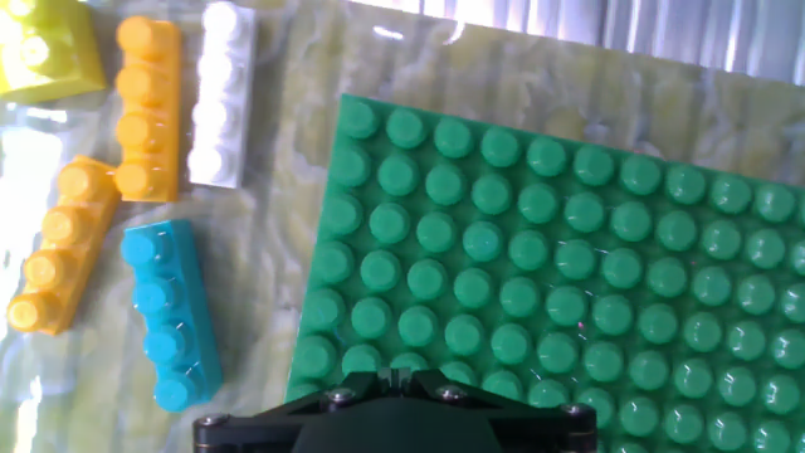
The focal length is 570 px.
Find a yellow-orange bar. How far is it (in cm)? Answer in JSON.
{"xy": [59, 264], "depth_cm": 38.5}
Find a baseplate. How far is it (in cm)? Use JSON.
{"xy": [566, 269], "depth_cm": 37.6}
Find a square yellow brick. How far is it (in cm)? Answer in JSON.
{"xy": [52, 69], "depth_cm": 36.8}
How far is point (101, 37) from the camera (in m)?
0.418
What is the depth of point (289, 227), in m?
0.428
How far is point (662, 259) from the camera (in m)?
0.379
